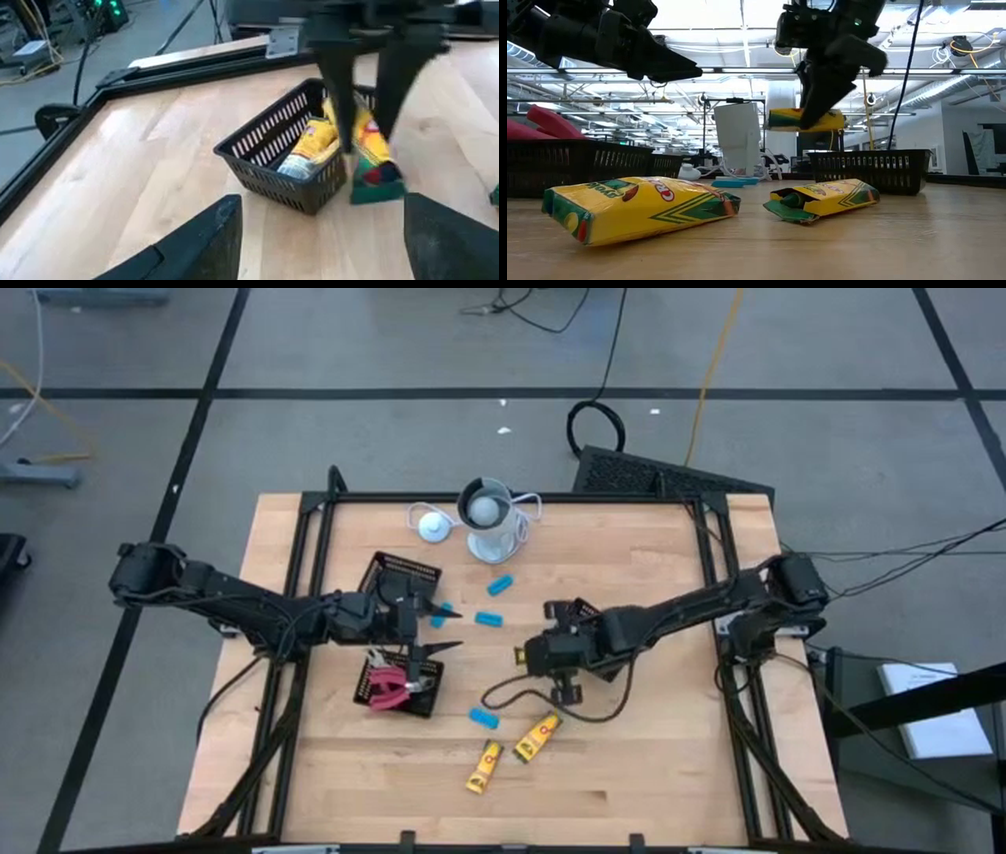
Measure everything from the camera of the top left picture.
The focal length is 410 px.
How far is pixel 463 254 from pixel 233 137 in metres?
0.32

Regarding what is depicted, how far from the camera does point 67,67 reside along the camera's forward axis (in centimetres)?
370.1

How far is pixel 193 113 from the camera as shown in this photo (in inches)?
22.65

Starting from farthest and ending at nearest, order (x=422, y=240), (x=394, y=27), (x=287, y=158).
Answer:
(x=287, y=158), (x=394, y=27), (x=422, y=240)

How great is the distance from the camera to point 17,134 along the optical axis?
2.80m

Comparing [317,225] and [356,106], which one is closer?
[356,106]

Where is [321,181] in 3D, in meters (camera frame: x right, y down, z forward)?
(0.060, 0.034, 0.331)

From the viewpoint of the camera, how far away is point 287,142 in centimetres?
43.1

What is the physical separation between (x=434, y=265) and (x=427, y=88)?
0.43 meters

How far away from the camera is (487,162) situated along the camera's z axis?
340 millimetres

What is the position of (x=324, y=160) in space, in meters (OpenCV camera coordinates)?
(0.062, 0.017, 0.330)

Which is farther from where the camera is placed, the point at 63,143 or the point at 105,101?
the point at 105,101

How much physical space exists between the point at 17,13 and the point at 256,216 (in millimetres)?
4356

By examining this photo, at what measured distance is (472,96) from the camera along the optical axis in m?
0.43

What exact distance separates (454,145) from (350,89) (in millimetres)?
184

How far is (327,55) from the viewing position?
0.786 feet

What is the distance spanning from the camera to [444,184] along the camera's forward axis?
1.091ft

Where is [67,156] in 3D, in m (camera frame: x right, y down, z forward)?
(-0.242, 0.022, 0.559)

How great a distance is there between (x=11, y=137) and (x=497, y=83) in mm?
2973

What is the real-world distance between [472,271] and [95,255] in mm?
365

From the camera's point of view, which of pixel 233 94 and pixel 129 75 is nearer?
pixel 233 94

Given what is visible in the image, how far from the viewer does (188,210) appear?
1.301 ft

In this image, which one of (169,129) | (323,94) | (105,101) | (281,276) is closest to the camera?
(281,276)
